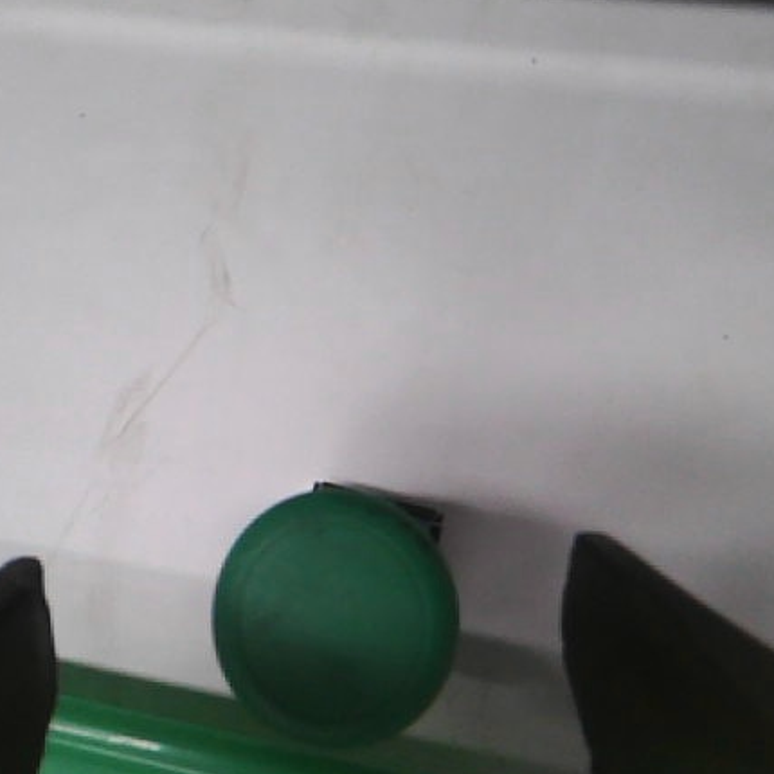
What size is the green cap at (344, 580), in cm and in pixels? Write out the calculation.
True size ≈ 3.8 cm
Endpoints: (305, 738), (366, 493)
Apparent size = sqrt((366 - 305)^2 + (738 - 493)^2) = 252 px
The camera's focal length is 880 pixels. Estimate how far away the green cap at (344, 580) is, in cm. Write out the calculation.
Distance from the camera = focal length * true size / apparent size = 880 * 3.8 / 252 = 13.3 cm
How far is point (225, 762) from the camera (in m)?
0.182
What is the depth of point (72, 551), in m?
0.221
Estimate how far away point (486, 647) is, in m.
0.206
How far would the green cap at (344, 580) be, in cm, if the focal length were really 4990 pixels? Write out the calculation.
Distance from the camera = focal length * true size / apparent size = 4990 * 3.8 / 252 = 75.2 cm
